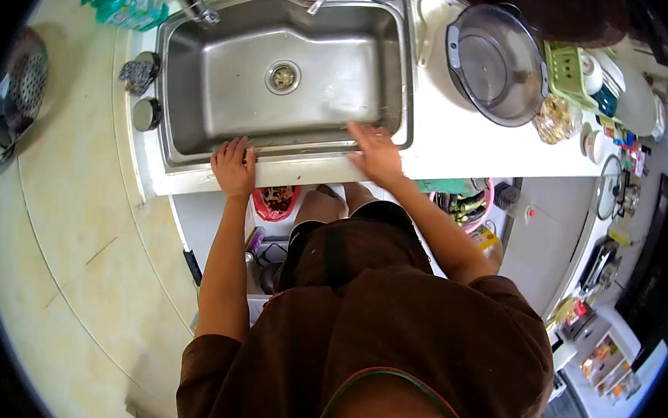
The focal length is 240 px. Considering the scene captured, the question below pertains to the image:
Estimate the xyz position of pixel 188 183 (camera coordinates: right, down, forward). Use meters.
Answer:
(-0.379, -0.062, 0.528)

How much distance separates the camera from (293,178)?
51.2 centimetres

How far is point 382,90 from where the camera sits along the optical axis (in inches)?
23.33

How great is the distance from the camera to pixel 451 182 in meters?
0.806

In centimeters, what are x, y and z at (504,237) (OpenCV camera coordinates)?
(136.8, 25.3, 152.5)

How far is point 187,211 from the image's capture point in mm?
606

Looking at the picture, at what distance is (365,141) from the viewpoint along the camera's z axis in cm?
47.5

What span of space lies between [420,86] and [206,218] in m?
0.665

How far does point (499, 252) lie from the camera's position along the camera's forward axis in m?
1.335

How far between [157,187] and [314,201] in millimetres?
528

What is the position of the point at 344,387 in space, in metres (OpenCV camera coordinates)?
(0.007, 0.146, 0.152)

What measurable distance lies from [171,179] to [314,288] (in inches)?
19.28

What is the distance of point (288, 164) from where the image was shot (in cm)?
50.5

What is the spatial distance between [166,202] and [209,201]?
0.150 m

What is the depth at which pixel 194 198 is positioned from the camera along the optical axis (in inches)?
23.48

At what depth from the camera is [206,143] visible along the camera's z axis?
0.643m

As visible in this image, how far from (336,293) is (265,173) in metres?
0.339

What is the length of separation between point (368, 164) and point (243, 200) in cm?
27.0
